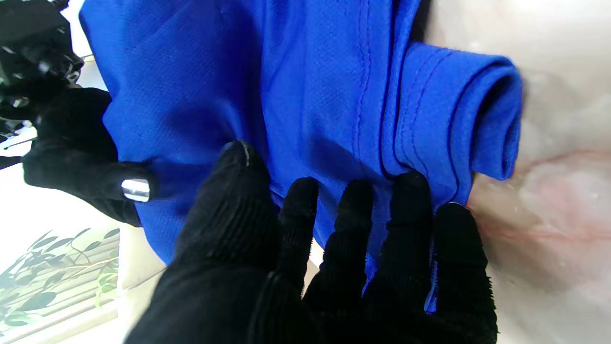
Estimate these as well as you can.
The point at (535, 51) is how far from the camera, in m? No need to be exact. 0.07 m
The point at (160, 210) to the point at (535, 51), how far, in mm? 185 mm
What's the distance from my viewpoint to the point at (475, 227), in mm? 107 mm
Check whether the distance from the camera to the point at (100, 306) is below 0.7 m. Yes
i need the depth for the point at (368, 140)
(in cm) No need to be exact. 12 cm
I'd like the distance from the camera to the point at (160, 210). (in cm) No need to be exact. 16 cm
